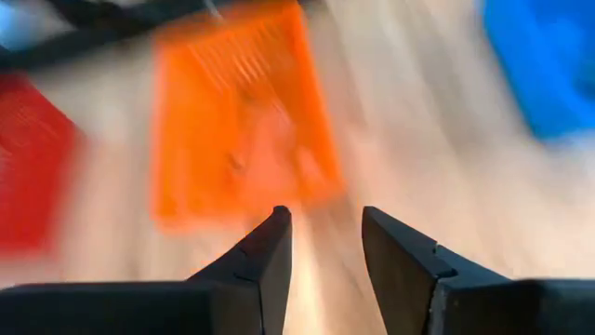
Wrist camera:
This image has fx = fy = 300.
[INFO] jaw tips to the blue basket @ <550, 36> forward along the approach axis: 14.0cm
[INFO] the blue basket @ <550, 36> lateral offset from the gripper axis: 16.9cm right
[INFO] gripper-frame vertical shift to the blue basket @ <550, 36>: 6.9cm up
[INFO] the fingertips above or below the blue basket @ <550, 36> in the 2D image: below
